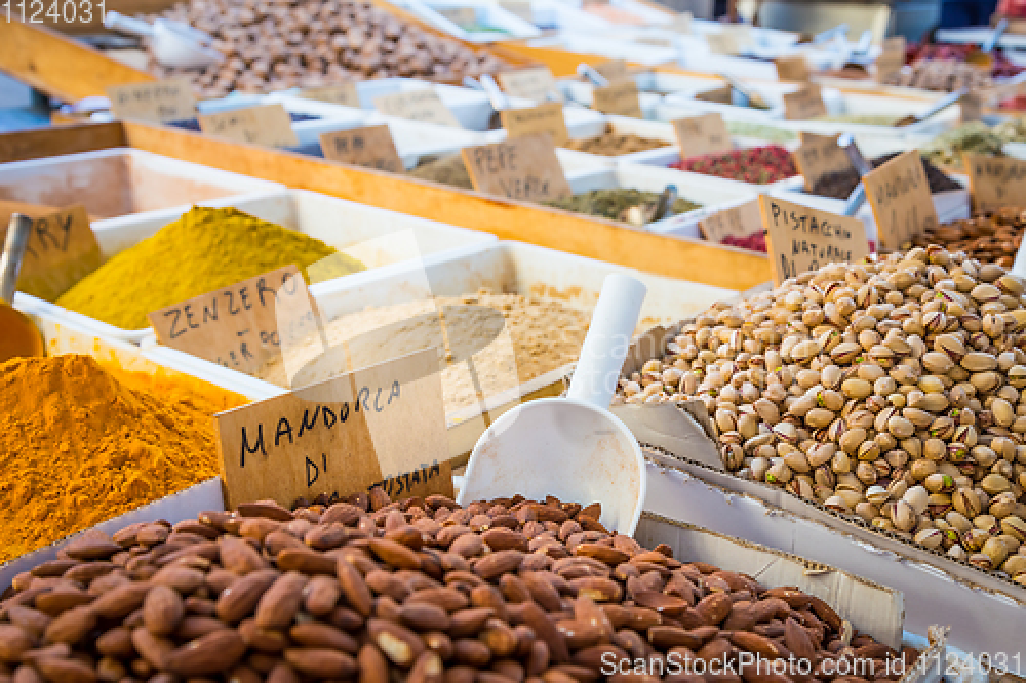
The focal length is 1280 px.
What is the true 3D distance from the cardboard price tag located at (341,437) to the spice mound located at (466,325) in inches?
Approximately 10.7 inches.
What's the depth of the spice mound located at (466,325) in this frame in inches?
Approximately 42.2 inches.
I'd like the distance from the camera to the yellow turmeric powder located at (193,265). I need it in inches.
Approximately 44.5 inches.
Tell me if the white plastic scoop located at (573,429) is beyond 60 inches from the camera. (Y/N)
N.
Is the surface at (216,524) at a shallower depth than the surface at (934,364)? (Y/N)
Y.
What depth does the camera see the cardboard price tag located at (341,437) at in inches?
Approximately 32.3 inches.
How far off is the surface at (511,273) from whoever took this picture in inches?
Approximately 48.4 inches.
